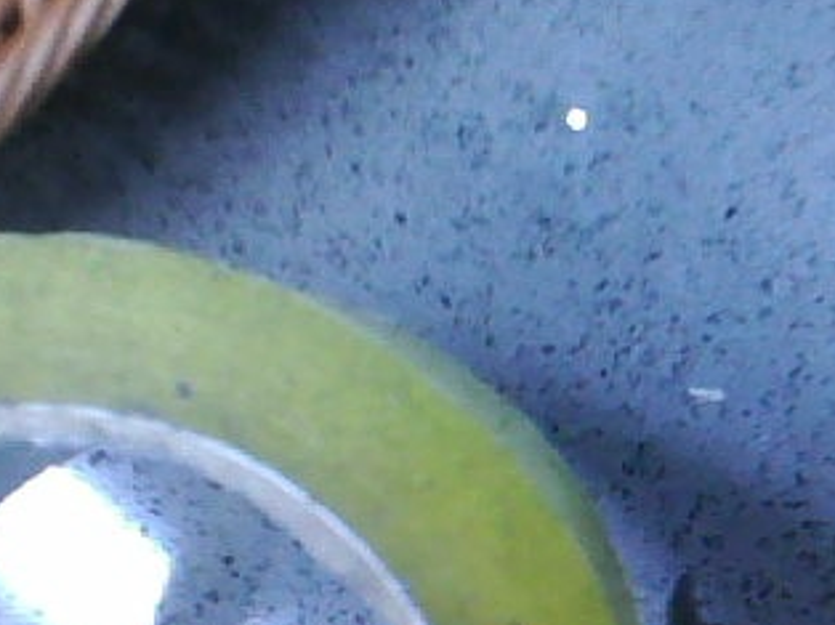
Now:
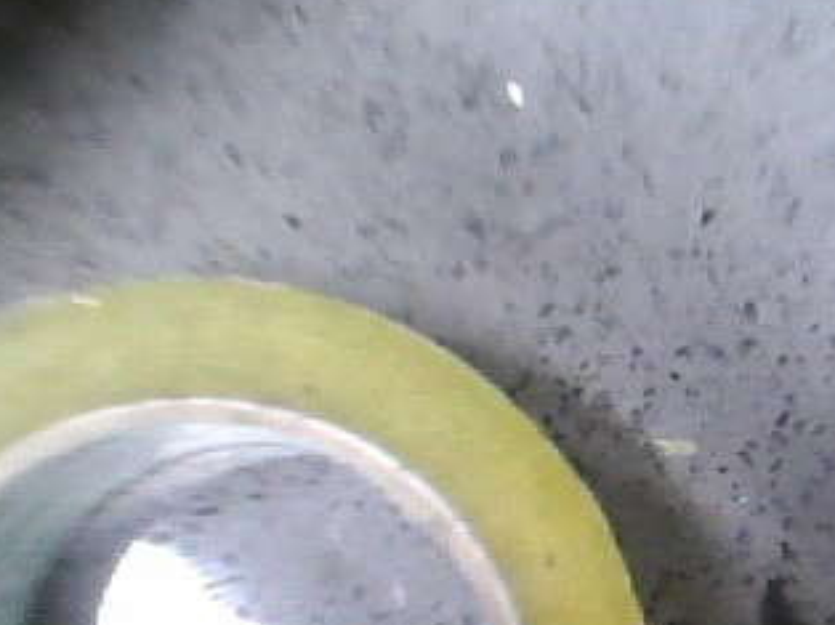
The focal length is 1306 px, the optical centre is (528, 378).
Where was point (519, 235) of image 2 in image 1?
[579, 227]
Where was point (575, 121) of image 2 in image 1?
[624, 139]
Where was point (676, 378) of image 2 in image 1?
[707, 340]
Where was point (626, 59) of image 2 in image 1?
[663, 93]
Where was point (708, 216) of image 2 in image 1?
[731, 212]
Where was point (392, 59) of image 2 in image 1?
[478, 96]
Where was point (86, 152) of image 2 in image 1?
[241, 168]
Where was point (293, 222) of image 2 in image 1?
[401, 218]
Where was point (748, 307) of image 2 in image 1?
[765, 283]
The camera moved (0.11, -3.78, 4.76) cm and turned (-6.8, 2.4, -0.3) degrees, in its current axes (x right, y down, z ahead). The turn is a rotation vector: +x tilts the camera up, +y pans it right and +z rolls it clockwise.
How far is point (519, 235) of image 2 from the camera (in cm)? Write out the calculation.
Match in image 1: (579, 227)
Lens distortion: small
Corrected for the turn = (579, 227) rotated by (6.8, -2.4, 0.3) degrees = (526, 67)
Disparity in y = 67 − 235 = -168 px
Pixels from centre = 67 − 378 = -311 px
Depth = (focal length × move down − pixels from centre × move ahead) / disparity = (1306 × (-3.78) − (-311) × 4.76) / (-168) = (-4936.68 − (-1480.36)) / (-168) = -3456.32 / (-168) = 20.6 cm
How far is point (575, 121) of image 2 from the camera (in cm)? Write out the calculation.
Match in image 1: (624, 139)
Lens distortion: small
Corrected for the turn = (624, 139) rotated by (6.8, -2.4, 0.3) degrees = (573, -24)
Disparity in y = -24 − 121 = -145 px
Pixels from centre = -24 − 378 = -402 px
Depth = (focal length × move down − pixels from centre × move ahead) / disparity = (1306 × (-3.78) − (-402) × 4.76) / (-145) = (-4936.68 − (-1913.52)) / (-145) = -3023.16 / (-145) = 20.8 cm
